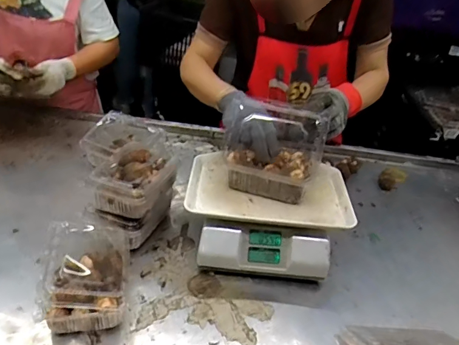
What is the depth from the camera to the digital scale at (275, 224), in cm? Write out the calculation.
Edge pixels: (183, 207), (353, 208)
Actual size parallel to the image plane: about 32.9 cm
Apparent size = sqrt((353 - 183)^2 + (208 - 207)^2) = 170 px
Focal length: about 420 px
Depth = focal length * actual size / apparent size = 420 * 32.9 / 170 = 81.3 cm
